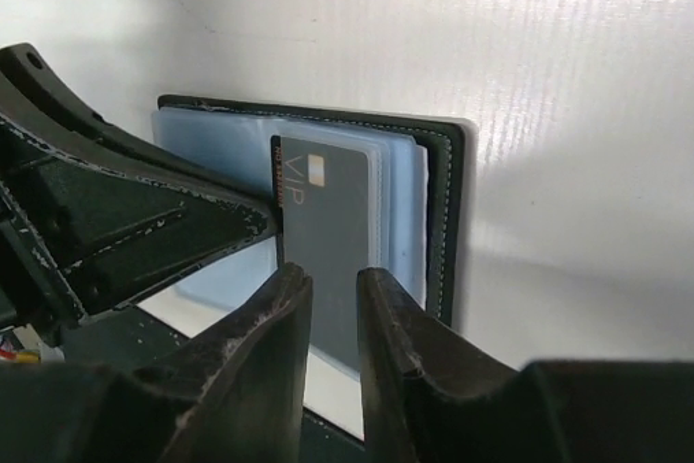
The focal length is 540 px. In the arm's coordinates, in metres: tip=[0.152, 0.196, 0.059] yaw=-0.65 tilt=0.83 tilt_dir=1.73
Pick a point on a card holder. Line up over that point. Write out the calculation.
Card holder: pixel (444, 140)
Going straight down, the gripper lands at: (417, 225)
Offset right in the picture ≈ 0.006 m
Offset up in the picture ≈ 0.030 m
Picture right, in the arm's axes = (cos(yaw), sin(yaw)) = (cos(-0.65), sin(-0.65)) = (0.796, -0.605)
Picture up, in the arm's axes = (-sin(yaw), cos(yaw)) = (0.605, 0.796)
Move = offset right * picture right + offset up * picture up = 0.006 * (0.796, -0.605) + 0.030 * (0.605, 0.796) = (0.023, 0.020) m
Goal = tip + move = (0.152, 0.196) + (0.023, 0.020) = (0.175, 0.216) m
Length of the move = sqrt(0.023^2 + 0.020^2) = 0.030 m
Already lined up (within 0.02 m)? 0.030 >= 0.02, so no
